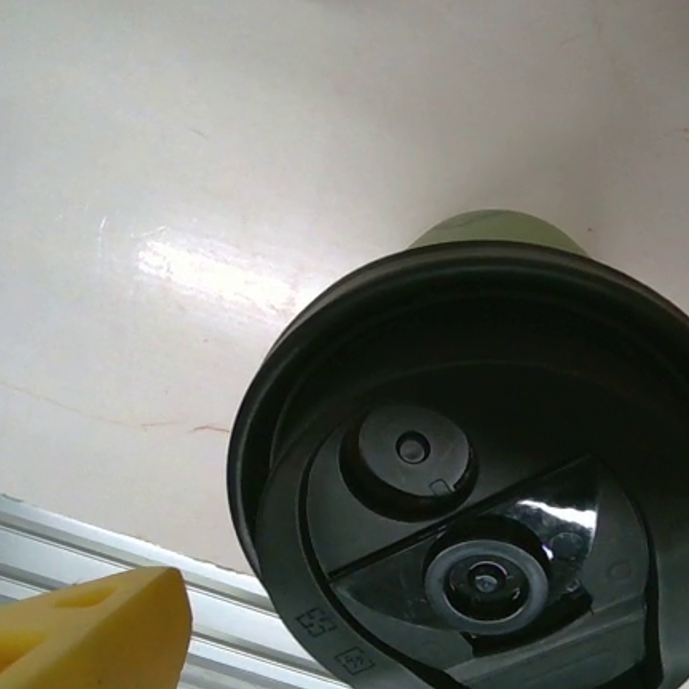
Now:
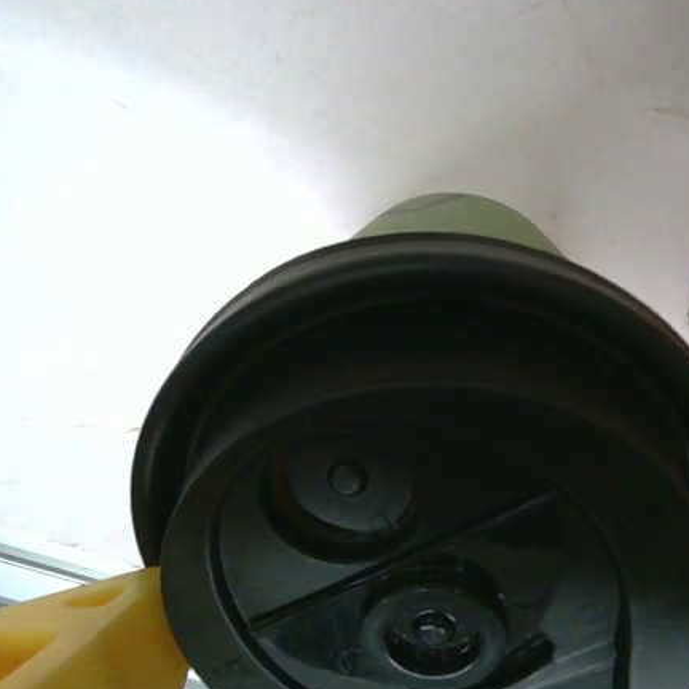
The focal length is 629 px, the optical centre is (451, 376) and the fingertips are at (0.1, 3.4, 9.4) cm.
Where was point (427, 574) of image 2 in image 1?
[481, 530]
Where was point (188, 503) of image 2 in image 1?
[282, 468]
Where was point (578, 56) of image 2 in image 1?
[612, 82]
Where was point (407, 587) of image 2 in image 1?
[464, 540]
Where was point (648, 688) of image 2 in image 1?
[675, 636]
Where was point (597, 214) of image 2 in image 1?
[632, 227]
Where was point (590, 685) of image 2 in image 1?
[624, 634]
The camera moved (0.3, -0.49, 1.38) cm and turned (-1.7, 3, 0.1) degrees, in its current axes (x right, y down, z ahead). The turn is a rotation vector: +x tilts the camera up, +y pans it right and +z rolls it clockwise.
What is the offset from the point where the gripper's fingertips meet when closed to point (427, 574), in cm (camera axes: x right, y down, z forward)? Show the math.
Same point in image 1: (481, 530)
Lens distortion: small
With the camera's turn undone = (481, 530) rotated by (1.7, -3, -0.1) degrees = (448, 510)
Disparity in y = 510 − 574 = -64 px
Pixels from centre = 510 − 376 = 134 px
Depth = (focal length × move down − pixels from centre × move ahead) ÷ disparity = (629 × (-0.49) − 134 × 1.38) ÷ (-64) = (-308.21 − 184.92) ÷ (-64) = -493.13 ÷ (-64) = 7.7 cm
Right of the camera = (x − centre x) × depth ÷ focal length = (427 − 451) × 7.7 ÷ 629 = -0.3 cm
Down from the camera = (y − centre y) × depth ÷ focal length = (574 − 376) × 7.7 ÷ 629 = 2.4 cm
Offset = (right, down, depth) − fingertips = (-0.3, 2.4, 7.7) − (0.1, 3.4, 9.4) = (-0.4, -1.0, -1.7) cm
Between the fingers? maybe
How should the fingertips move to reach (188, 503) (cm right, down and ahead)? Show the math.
Same point in image 1: (282, 468)
Lens distortion: small
With the camera's turn undone = (282, 468) rotated by (1.7, -3, -0.1) degrees = (247, 451)
Disparity in x = 247 − 188 = 59 px
Pixels from centre = 247 − 451 = -204 px
Depth = (focal length × move right − pixels from centre × move ahead) ÷ disparity = (629 × 0.3 − (-204) × 1.38) ÷ 59 = (188.7 − (-281.52)) ÷ 59 = 470.22 ÷ 59 = 8.0 cm
Right of the camera = (x − centre x) × depth ÷ focal length = (188 − 451) × 8.0 ÷ 629 = -3.3 cm
Down from the camera = (y − centre y) × depth ÷ focal length = (503 − 376) × 8.0 ÷ 629 = 1.6 cm
Offset = (right, down, depth) − fingertips = (-3.3, 1.6, 8.0) − (0.1, 3.4, 9.4) = (-3.4, -1.8, -1.4) cm
Between the fingers? no
